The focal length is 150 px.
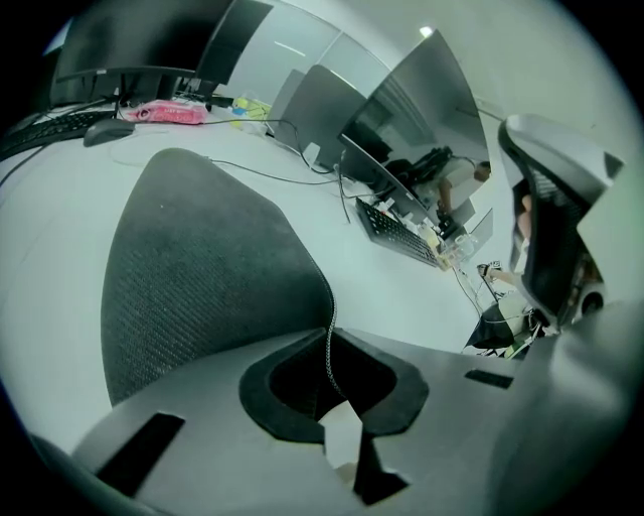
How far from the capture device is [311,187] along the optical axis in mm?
290

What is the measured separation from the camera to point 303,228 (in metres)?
0.191

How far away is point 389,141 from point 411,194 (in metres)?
0.202

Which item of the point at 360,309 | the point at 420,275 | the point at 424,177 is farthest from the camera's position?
the point at 424,177

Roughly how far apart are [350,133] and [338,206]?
164 mm

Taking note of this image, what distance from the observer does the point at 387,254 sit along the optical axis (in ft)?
0.968

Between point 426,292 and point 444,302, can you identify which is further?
point 444,302

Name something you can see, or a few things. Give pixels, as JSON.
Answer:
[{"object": "woven mat", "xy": [201, 272]}]

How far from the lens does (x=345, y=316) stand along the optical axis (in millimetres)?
143

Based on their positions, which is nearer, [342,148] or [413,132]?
[413,132]

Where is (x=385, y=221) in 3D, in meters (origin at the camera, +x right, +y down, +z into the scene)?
(0.151, -0.086, 0.359)

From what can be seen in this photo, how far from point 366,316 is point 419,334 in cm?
11.7

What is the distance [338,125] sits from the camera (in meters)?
0.347

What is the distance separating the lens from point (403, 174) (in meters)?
0.372

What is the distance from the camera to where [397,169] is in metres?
0.358

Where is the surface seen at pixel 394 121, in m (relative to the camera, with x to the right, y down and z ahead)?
(0.154, -0.297, 0.253)

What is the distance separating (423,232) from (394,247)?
22.14 inches

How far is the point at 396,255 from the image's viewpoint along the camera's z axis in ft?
1.061
